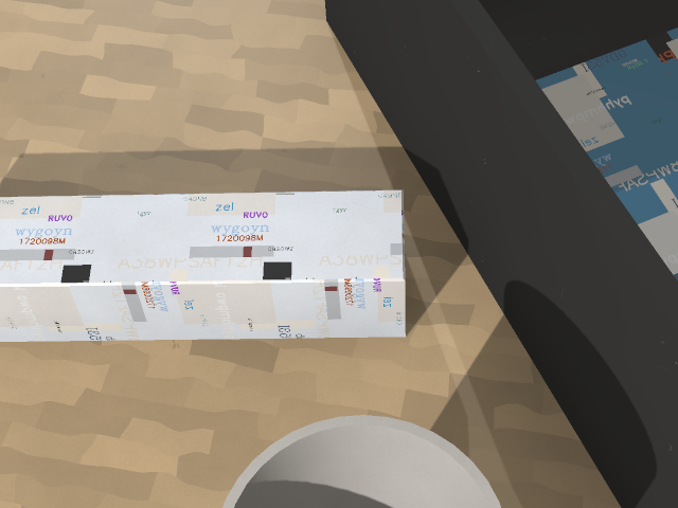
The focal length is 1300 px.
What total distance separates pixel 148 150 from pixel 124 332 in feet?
0.309

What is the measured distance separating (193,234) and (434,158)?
0.334ft

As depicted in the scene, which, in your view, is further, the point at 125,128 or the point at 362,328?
the point at 125,128

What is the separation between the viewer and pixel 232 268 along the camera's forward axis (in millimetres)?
471

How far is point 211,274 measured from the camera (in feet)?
1.541

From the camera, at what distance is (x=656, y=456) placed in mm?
407

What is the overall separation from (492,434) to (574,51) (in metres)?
0.190

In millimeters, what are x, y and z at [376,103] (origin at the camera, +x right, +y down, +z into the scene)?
(16, -65, 565)

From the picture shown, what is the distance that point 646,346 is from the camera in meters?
0.382

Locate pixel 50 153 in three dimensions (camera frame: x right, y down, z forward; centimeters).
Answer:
(-12.3, -4.3, 55.7)

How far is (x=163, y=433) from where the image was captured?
1.575 feet

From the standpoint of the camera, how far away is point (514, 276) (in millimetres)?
474

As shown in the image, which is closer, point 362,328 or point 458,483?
point 458,483

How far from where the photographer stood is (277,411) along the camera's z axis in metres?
0.483

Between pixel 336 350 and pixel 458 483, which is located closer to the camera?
pixel 458 483

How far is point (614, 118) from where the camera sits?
19.57 inches

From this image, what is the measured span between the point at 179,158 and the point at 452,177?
0.406 feet
